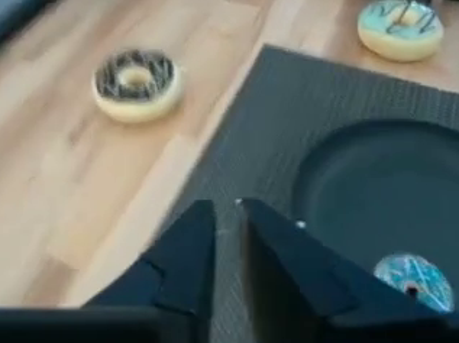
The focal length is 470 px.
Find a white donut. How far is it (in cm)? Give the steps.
Location: (401, 29)
Opposite edges: (358, 30), (443, 30)
Size in the image = 443 - 358 = 85 px
True size ~ 8.3 cm
Distance = focal length * true size / size in the image = 470 * 8.3 / 85 = 45.9 cm
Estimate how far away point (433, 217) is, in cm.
35.1
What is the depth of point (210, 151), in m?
0.410
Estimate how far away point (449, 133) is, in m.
0.380
